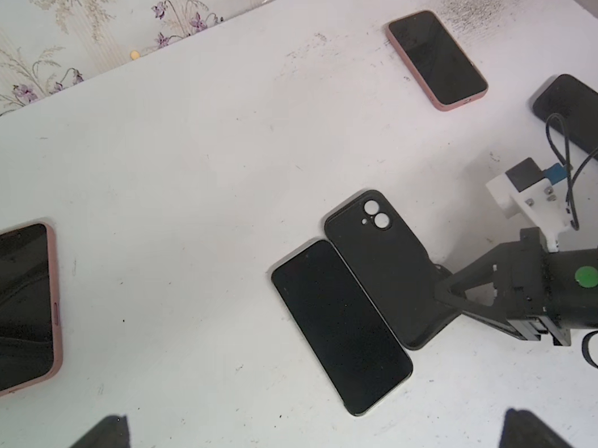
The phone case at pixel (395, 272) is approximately 7.5 centimetres in width.
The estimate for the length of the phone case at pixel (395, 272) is 14.9 centimetres.
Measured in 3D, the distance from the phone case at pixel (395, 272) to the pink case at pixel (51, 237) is 35.5 centimetres.
